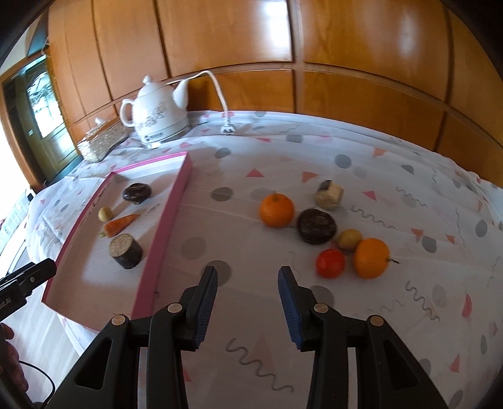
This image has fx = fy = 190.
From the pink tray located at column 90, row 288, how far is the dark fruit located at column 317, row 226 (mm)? Around 284 mm.
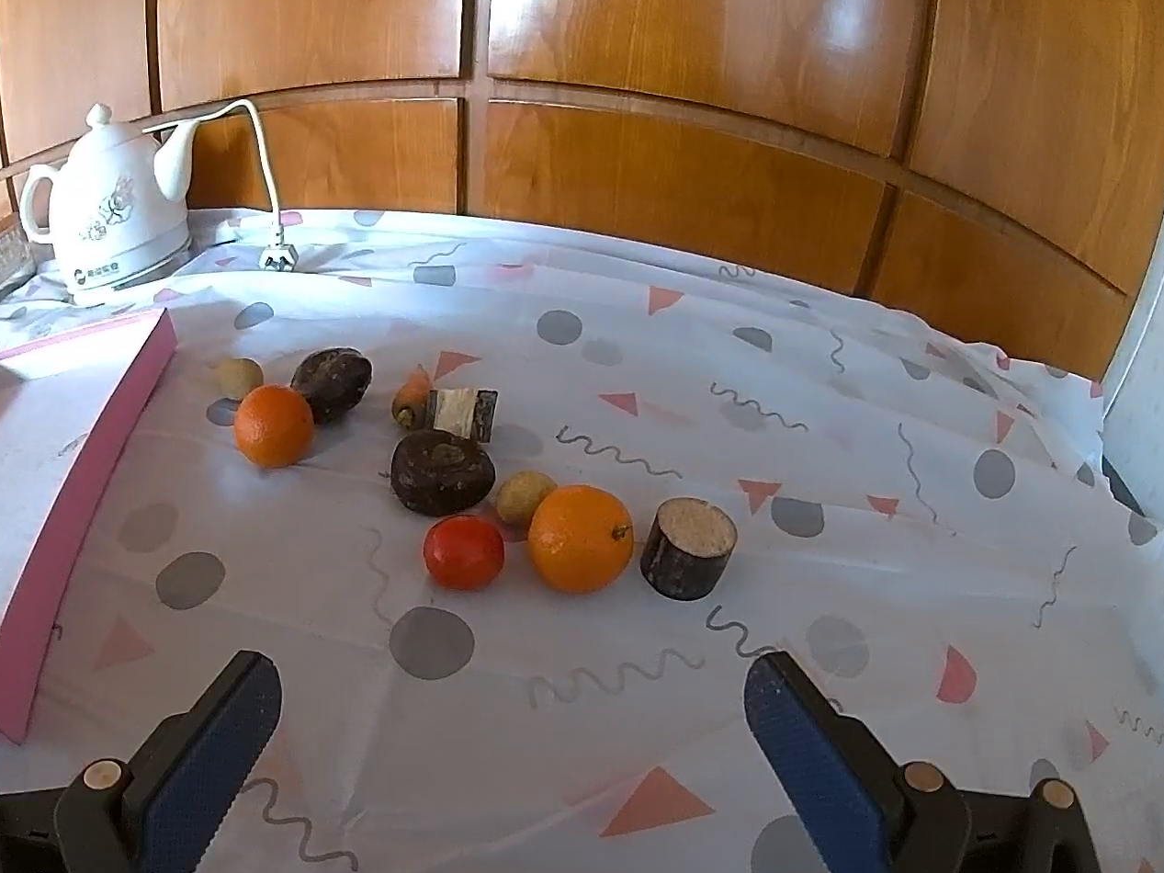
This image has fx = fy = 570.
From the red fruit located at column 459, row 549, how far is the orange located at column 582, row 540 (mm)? Around 44 mm.
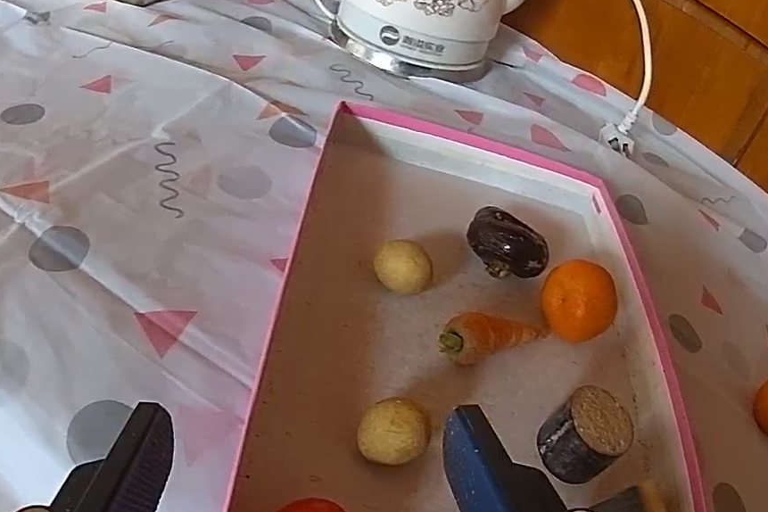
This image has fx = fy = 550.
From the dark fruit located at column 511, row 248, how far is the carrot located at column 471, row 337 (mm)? Around 61 mm.
